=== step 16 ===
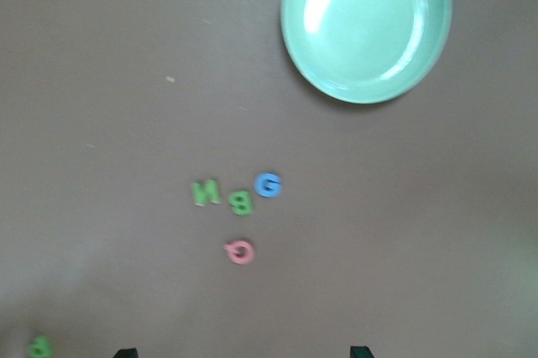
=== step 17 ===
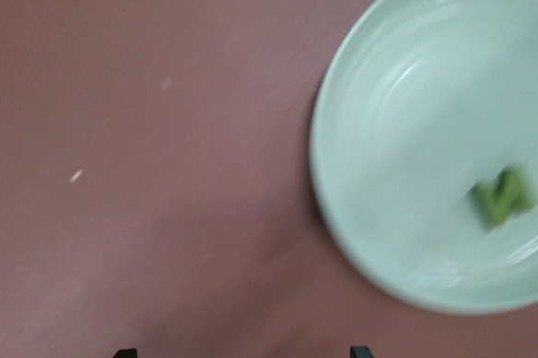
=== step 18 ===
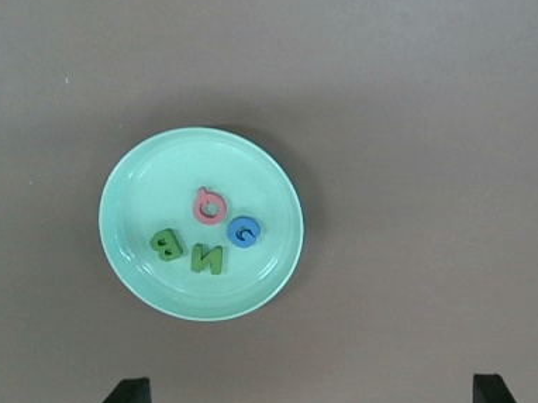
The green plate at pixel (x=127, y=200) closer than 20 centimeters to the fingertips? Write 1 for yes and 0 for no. 0
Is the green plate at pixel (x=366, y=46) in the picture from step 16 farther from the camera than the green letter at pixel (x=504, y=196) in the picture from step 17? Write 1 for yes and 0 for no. 1
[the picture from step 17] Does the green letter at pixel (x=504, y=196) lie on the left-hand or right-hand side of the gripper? right
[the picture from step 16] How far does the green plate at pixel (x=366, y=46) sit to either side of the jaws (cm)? 13.6 to the right
